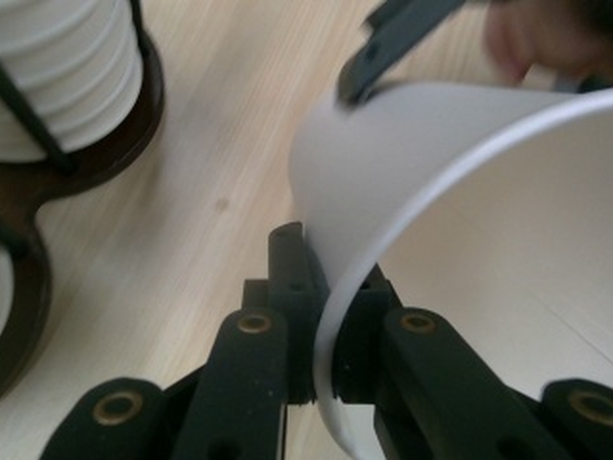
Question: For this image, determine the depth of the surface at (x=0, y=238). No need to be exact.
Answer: 13 cm

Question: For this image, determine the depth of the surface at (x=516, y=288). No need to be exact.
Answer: 15 cm

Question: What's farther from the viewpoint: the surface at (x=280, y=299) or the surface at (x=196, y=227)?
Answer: The surface at (x=196, y=227)

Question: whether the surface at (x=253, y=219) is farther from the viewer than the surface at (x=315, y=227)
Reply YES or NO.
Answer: YES

